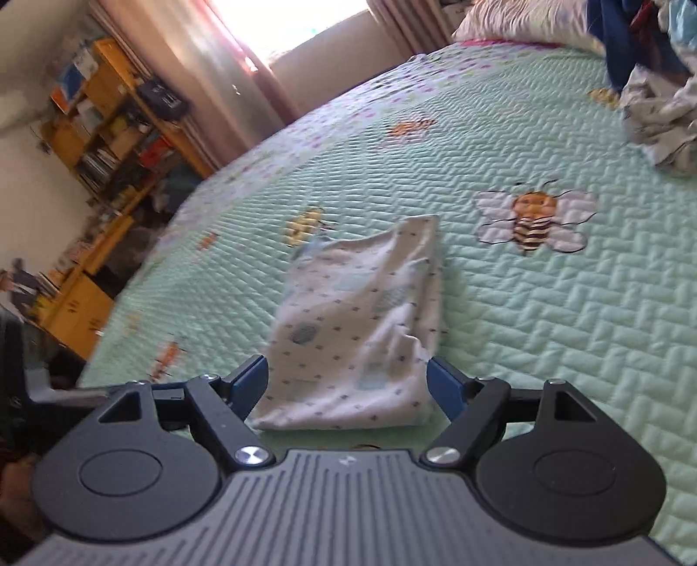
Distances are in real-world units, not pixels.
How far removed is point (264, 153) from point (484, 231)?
1173 millimetres

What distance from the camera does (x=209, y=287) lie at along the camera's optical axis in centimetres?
59.2

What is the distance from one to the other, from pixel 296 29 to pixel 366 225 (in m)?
2.499

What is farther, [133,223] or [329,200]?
[133,223]

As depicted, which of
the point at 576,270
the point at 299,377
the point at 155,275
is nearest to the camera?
the point at 576,270

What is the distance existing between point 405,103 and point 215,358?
778 mm

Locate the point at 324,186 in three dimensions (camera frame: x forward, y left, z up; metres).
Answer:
(0.615, 0.050, 0.188)

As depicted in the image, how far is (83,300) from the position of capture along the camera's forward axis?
4.356ft

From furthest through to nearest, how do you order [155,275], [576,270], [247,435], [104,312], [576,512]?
[104,312] > [155,275] > [576,270] > [247,435] > [576,512]

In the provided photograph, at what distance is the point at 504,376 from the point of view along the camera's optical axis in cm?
20.4

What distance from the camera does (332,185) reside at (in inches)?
23.64

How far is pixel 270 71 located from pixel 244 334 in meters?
2.184

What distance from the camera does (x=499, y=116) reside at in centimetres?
45.6

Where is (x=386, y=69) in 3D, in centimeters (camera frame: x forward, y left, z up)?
(196.4, -26.2, 154.1)

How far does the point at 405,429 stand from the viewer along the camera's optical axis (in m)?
0.218

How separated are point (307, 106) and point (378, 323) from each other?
7.546 ft

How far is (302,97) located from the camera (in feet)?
6.868

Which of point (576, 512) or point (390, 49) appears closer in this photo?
point (576, 512)

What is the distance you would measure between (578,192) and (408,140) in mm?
372

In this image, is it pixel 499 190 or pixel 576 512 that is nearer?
pixel 576 512

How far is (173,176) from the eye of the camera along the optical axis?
2087mm

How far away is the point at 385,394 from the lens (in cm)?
22.3

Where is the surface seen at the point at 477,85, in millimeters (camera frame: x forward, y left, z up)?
(605, -292, 452)
